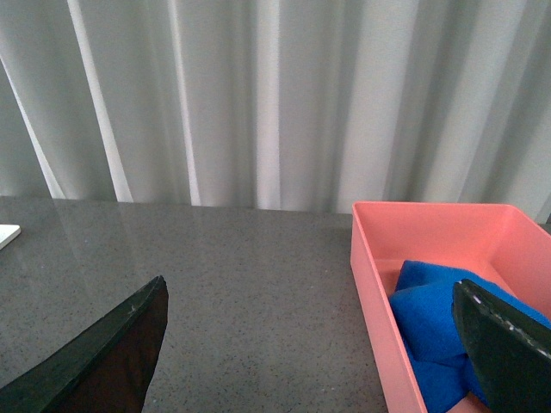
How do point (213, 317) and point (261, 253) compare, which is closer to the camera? point (213, 317)
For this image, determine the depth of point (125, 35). 563 mm
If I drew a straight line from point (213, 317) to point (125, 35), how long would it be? 477 mm
